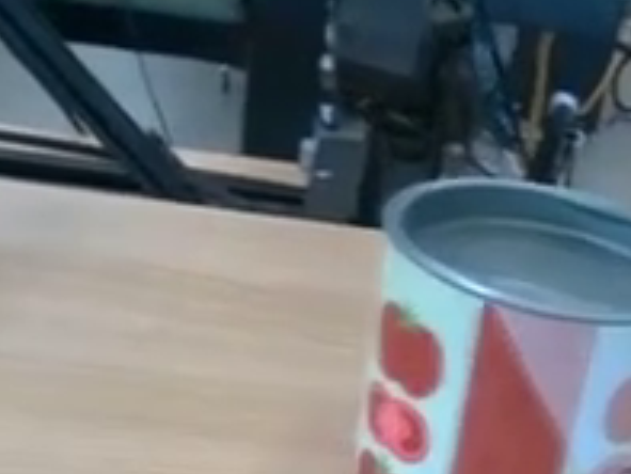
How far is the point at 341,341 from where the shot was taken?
0.899 ft

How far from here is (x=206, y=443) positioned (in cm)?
22.5

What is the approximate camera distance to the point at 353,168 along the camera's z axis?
2.462ft

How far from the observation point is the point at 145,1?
1144 mm

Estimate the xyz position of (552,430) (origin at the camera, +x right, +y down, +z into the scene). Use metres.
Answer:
(0.041, 0.034, 0.175)

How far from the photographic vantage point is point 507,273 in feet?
0.66

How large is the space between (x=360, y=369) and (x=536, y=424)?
89mm

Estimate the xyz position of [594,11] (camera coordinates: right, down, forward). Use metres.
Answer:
(0.313, -0.249, 1.171)

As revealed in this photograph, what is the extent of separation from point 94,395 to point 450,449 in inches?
3.61

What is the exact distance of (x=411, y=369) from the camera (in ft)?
0.61

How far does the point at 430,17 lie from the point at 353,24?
0.164ft

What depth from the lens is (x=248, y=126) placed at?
1174mm

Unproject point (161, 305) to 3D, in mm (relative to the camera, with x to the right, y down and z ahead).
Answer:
(-40, 19, 283)

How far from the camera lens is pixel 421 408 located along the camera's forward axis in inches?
7.32

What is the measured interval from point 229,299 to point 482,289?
0.13m

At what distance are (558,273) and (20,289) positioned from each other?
0.15 metres

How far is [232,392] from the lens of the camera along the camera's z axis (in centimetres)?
24.6

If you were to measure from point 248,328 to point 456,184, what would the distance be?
0.08 m
